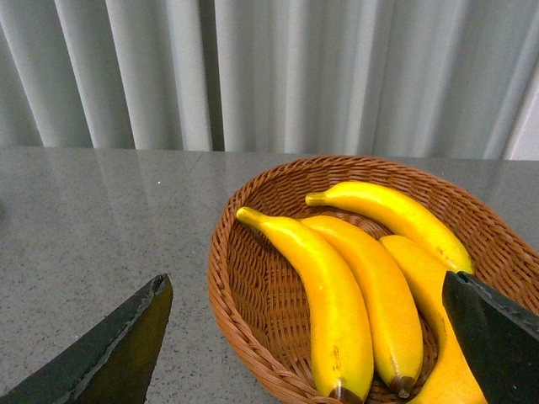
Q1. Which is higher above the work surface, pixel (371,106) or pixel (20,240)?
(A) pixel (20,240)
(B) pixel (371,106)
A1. (B)

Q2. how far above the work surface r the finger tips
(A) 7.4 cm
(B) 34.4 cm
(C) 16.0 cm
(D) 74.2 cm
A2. (C)

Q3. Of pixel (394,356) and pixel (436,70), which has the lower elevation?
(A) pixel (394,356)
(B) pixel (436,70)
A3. (A)

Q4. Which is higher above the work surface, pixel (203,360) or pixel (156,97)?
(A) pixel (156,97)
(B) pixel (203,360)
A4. (A)

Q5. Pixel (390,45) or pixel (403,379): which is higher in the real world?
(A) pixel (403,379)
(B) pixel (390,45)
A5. (B)

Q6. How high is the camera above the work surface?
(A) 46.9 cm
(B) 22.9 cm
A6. (B)

